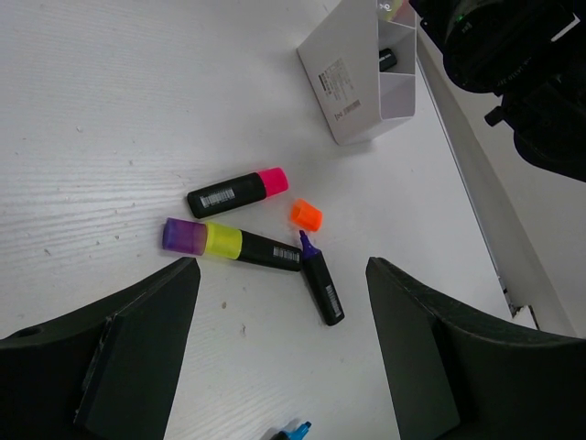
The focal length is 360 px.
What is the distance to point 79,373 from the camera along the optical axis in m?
0.069

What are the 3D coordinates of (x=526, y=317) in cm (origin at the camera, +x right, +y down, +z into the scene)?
(45.5, 18.1, 69.7)

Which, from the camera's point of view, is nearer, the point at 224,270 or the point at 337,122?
the point at 224,270

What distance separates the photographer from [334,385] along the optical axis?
34.5cm

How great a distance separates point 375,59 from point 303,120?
10.5 cm

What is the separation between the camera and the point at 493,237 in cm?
74.5

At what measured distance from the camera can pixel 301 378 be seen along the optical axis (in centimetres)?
32.3

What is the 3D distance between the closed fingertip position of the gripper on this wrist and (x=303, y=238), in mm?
212

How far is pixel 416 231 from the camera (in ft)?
1.725

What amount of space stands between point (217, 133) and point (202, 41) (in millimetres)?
104

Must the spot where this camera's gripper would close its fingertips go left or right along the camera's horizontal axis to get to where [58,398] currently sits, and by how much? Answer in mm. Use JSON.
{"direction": "left", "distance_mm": 37}

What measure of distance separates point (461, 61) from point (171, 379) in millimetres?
249

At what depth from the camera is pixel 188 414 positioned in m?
0.253

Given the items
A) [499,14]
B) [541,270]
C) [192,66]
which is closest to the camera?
[499,14]

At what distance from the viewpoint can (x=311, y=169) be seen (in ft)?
1.362

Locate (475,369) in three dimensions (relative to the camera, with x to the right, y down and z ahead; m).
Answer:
(0.031, 0.025, 0.061)

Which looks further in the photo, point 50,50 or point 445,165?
point 445,165

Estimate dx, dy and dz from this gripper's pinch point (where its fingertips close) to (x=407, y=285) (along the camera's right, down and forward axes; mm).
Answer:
(39, 2, -43)

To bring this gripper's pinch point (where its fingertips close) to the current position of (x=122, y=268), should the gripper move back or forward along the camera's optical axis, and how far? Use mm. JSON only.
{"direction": "forward", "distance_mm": 103}

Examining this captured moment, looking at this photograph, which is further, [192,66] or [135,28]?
[192,66]

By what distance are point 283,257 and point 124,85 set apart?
0.198 meters

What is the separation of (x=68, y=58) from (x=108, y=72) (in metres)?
0.028

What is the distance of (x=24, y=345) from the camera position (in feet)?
0.194

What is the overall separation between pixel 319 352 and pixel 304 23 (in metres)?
0.429

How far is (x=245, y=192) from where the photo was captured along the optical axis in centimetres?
32.4

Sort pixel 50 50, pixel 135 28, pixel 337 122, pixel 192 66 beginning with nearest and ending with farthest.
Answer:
pixel 50 50
pixel 135 28
pixel 192 66
pixel 337 122

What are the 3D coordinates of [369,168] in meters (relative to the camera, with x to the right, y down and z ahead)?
(0.102, -0.078, 0.494)
